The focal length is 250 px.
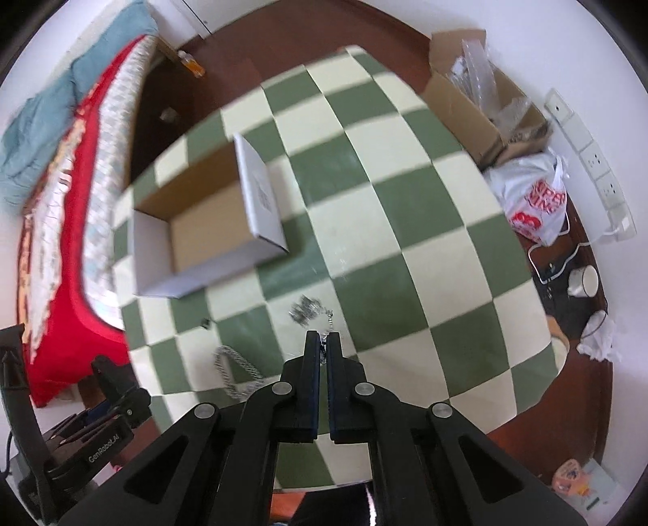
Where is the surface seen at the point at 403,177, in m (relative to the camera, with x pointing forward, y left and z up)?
(0.245, -0.088, 0.106)

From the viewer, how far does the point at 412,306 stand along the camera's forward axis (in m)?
0.232

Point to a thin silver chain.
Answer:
(312, 313)

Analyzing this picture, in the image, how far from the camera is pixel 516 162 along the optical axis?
1.522 feet

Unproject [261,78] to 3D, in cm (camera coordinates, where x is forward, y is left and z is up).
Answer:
(87.8, 28.7, 92.2)

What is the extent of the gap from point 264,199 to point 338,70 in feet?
0.814

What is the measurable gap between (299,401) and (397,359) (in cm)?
18.3

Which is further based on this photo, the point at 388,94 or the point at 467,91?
the point at 467,91

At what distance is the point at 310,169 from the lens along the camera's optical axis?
10.69 inches

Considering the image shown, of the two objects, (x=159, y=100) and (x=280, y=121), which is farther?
(x=159, y=100)

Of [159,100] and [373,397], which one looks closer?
[373,397]

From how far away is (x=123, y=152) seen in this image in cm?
46.9

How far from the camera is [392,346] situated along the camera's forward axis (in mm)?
232

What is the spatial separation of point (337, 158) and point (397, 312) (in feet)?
0.597

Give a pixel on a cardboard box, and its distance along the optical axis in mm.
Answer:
[478, 101], 525 mm

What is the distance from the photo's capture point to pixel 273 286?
10.51 inches

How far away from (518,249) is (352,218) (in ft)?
0.621

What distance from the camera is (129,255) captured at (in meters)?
0.338

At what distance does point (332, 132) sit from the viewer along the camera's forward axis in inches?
10.65
